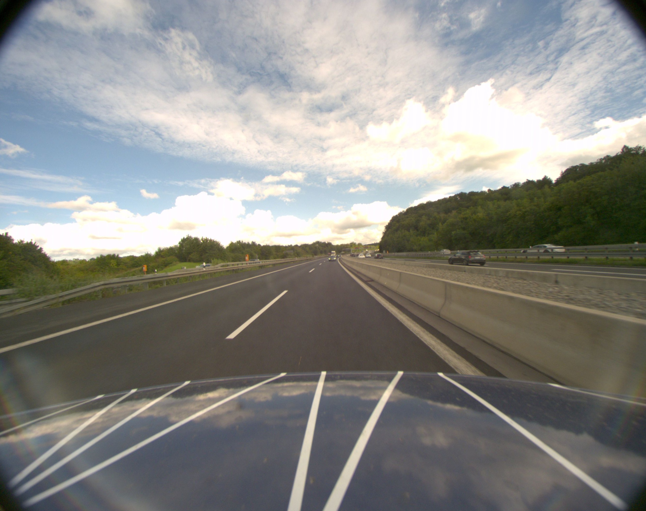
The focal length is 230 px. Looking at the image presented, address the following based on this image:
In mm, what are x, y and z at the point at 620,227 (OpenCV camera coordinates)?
(52111, -5315, 39870)

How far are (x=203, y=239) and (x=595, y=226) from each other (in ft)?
325

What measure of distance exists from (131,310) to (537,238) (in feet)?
236

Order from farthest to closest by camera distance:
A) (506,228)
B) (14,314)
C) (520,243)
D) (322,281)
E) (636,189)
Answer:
(506,228)
(520,243)
(636,189)
(322,281)
(14,314)

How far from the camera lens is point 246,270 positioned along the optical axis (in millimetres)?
26897

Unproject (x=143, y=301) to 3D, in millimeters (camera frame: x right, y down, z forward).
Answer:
(-7530, 1779, 9434)

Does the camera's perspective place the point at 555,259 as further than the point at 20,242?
No

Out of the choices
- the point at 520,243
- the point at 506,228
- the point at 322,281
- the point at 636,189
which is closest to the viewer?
the point at 322,281

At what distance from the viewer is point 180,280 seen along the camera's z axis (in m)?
15.3

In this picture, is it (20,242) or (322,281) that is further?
(20,242)

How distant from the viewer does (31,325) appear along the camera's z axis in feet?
20.4

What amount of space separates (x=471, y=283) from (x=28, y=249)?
7785 centimetres

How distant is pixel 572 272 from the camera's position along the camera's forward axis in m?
13.3

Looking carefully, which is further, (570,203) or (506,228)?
(506,228)

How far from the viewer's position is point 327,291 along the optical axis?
10.5 meters

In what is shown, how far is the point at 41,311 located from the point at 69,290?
3.34m

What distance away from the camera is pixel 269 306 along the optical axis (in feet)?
25.5

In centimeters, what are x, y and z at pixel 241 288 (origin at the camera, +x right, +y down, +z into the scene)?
(-450, 165, 1226)

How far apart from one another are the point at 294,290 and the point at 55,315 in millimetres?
8189

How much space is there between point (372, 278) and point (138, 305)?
11466mm

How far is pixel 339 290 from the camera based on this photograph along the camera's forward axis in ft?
35.4

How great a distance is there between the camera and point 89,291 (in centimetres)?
955

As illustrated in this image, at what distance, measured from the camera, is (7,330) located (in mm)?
5730
